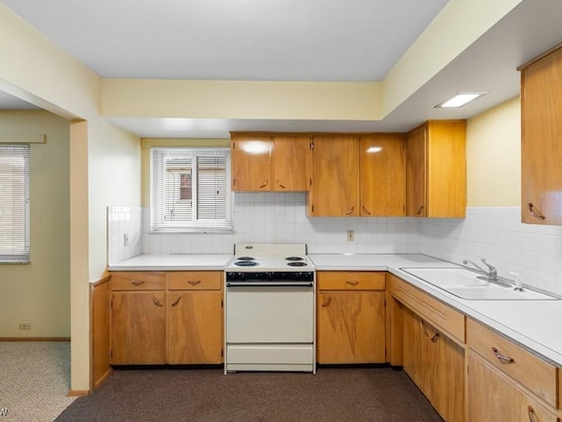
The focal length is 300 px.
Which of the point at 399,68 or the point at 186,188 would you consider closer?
the point at 399,68

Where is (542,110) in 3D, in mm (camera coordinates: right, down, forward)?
(1197, -458, 1427)

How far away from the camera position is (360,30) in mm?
1759

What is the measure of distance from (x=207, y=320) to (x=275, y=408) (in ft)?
2.79

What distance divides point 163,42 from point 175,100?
570mm

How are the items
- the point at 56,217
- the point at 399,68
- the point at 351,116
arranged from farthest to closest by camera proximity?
the point at 56,217 > the point at 351,116 > the point at 399,68

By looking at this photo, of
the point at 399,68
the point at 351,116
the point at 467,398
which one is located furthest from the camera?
the point at 351,116

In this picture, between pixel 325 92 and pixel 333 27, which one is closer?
pixel 333 27

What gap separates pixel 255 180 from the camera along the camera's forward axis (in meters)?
2.87

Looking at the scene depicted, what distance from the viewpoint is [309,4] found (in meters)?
1.54

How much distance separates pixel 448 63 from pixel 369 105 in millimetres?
960

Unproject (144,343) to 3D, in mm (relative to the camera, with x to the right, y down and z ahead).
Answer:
(-1151, 1119, 2507)

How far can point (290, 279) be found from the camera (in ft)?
8.23

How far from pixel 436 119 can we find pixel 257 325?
2263 mm

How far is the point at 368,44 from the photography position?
1915 mm

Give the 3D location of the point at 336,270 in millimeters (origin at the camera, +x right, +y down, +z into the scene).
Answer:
(468, 501, 2574)

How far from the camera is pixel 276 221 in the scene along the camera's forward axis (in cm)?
322

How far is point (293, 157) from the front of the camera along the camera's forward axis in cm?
289

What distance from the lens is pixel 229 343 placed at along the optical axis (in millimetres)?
2498

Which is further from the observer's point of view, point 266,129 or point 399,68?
point 266,129

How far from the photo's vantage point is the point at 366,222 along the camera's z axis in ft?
10.7

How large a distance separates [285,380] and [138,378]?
3.90 feet

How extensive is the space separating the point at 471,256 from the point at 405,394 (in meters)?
1.17
